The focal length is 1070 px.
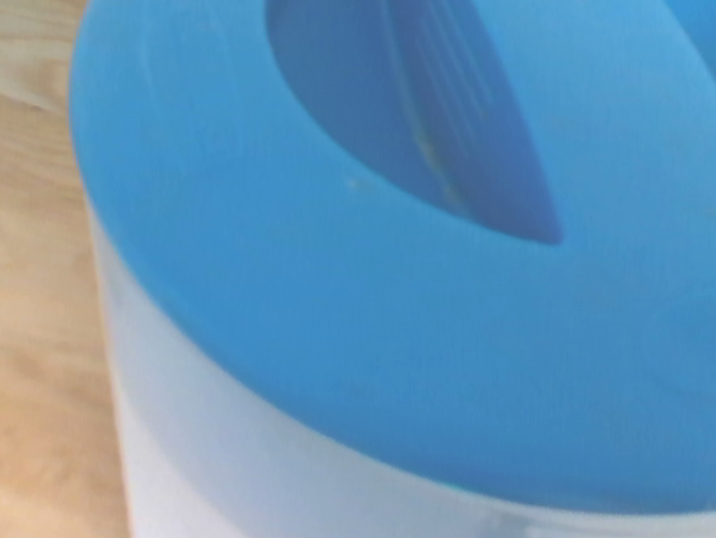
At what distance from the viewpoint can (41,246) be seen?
420mm

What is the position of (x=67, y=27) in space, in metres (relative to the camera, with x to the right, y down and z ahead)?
(-0.128, -0.107, 0.466)

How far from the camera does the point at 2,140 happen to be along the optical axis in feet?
1.442

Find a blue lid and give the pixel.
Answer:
[510,170]

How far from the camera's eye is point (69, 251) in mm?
419

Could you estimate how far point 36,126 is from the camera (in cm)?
44.3

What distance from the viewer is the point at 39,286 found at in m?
0.412

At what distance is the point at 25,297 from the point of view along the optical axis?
0.410 m

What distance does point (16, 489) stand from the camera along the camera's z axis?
0.380 m

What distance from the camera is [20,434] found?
388 mm
